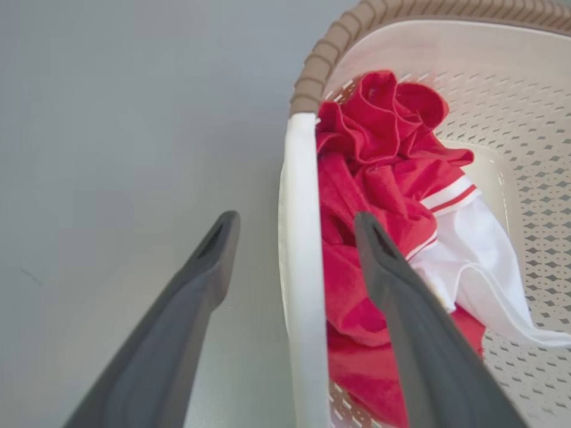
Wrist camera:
**Determine the distance from the surface at (553, 170) to the surface at (503, 157). [centimeters] No need to be exact. Answer in a sentence.**
I'd say 4 centimeters.

**Can you estimate how far the surface at (505, 142) is from the surface at (565, 249)? [centimeters] No need to be exact. Answer in a sentence.**
That's roughly 10 centimeters.

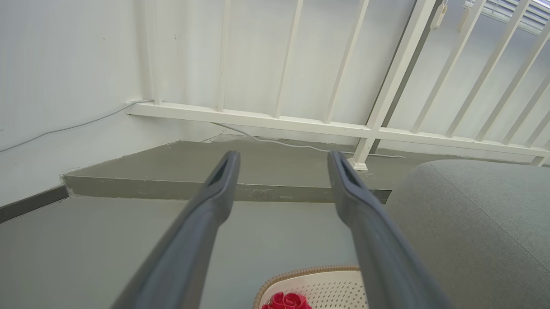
**Determine the distance from the surface at (159, 161) to the surface at (250, 109). [centimeters] No need to be exact. Answer in a sentence.**
I'd say 44 centimeters.

**Can you estimate how far the surface at (399, 77) is from the surface at (167, 14)? [centimeters] No need to be exact. Answer in a sentence.**
That's roughly 78 centimeters.

